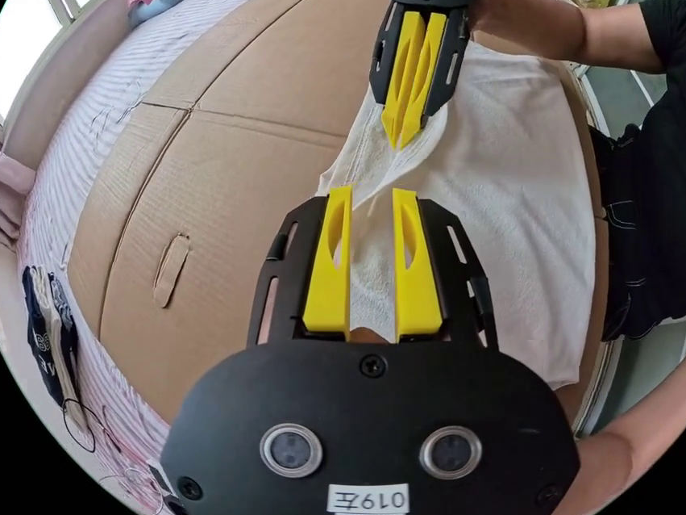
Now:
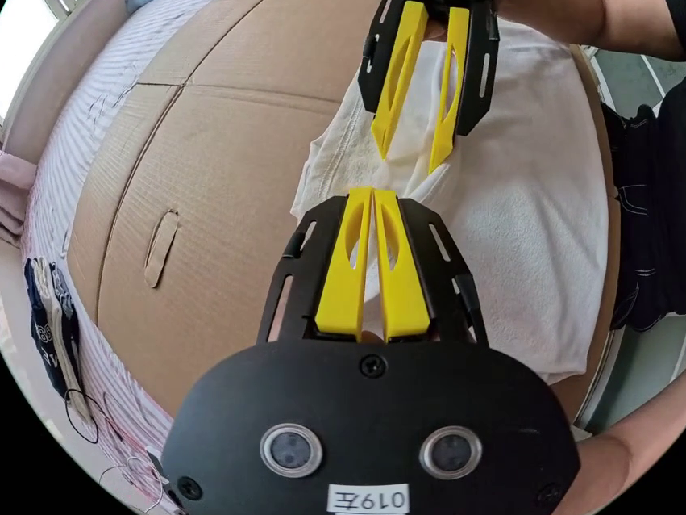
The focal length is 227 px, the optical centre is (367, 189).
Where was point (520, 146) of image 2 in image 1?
[510, 176]
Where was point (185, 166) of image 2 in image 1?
[195, 192]
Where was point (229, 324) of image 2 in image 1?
[242, 343]
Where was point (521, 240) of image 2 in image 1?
[511, 262]
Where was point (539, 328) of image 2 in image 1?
[531, 340]
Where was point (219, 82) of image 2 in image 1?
[227, 111]
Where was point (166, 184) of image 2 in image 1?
[176, 208]
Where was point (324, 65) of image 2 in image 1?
[329, 100]
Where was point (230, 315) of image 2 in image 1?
[243, 335]
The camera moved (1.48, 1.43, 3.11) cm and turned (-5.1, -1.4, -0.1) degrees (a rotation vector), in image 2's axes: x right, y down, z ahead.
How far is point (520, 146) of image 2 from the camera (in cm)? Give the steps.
Same point in image 1: (510, 176)
Lens distortion: too large to triangulate
Estimated depth ≈ 29.4 cm
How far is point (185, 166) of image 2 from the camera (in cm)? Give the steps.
Same point in image 1: (195, 192)
Lens distortion: too large to triangulate
Estimated depth ≈ 33.2 cm
